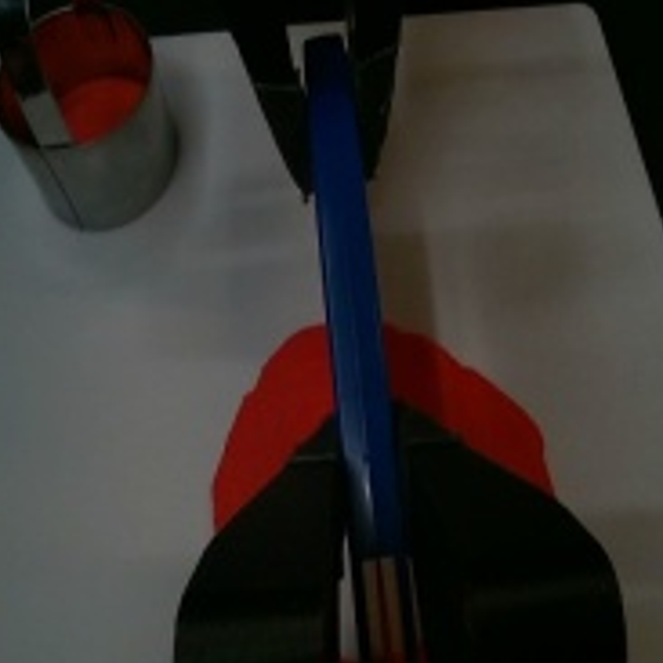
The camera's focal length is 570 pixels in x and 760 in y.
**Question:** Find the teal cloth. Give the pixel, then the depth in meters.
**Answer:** No teal cloth in view, so I can't say.

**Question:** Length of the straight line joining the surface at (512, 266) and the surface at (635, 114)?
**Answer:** Estimated: 0.085 m.

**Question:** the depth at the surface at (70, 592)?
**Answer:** 0.177 m.

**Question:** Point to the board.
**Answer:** (603, 233)

